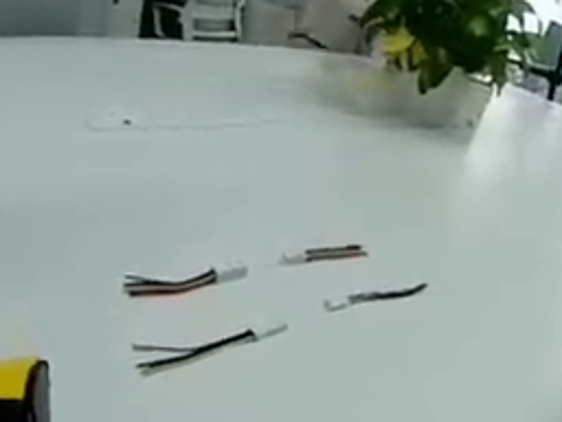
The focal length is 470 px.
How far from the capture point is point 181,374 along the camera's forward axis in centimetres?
25.1

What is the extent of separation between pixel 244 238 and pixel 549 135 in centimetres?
99.6

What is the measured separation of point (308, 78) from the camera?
101.9 centimetres

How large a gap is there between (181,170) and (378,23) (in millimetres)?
559

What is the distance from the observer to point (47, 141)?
47.3 centimetres

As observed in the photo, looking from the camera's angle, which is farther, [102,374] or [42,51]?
[42,51]

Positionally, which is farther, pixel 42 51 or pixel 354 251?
pixel 42 51

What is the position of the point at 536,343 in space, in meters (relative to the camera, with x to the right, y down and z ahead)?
(0.198, 0.111, 0.317)

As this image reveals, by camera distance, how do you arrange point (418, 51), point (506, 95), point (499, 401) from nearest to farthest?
point (499, 401) → point (418, 51) → point (506, 95)

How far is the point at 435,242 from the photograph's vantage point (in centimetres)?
44.2

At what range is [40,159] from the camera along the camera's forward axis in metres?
0.435

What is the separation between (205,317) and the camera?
298mm

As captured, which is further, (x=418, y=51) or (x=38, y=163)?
(x=418, y=51)

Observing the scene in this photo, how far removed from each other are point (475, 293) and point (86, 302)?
307 mm

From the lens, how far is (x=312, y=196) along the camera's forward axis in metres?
0.486

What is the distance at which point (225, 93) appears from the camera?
0.770m

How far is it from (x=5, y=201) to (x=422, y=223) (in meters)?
0.408

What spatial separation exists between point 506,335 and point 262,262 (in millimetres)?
202

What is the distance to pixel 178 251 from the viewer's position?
355 millimetres

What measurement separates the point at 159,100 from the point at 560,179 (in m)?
0.691

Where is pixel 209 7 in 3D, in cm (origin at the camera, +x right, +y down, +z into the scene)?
(-50.9, -136.5, 292.5)

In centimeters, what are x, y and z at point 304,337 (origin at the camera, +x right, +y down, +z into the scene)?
(1.4, 8.3, 29.8)

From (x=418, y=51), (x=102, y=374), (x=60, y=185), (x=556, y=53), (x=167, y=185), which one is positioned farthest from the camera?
(x=556, y=53)
